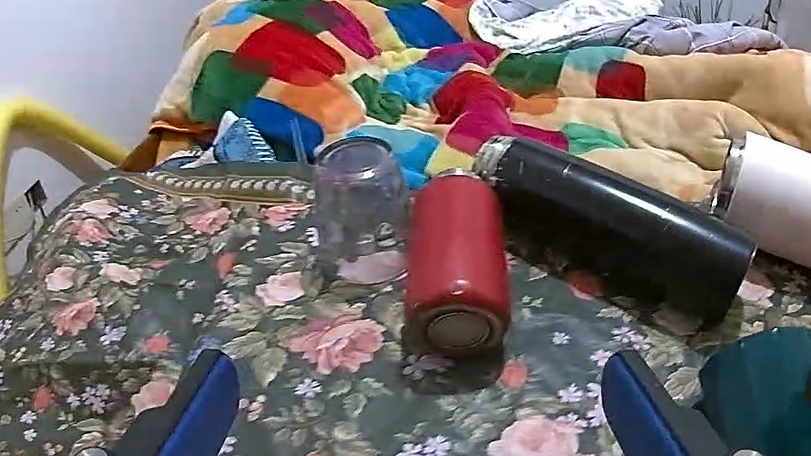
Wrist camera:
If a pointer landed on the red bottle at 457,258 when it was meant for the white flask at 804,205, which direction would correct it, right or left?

Right.

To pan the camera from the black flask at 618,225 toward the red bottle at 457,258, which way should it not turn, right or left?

Right.

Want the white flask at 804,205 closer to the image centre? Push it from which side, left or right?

Right.

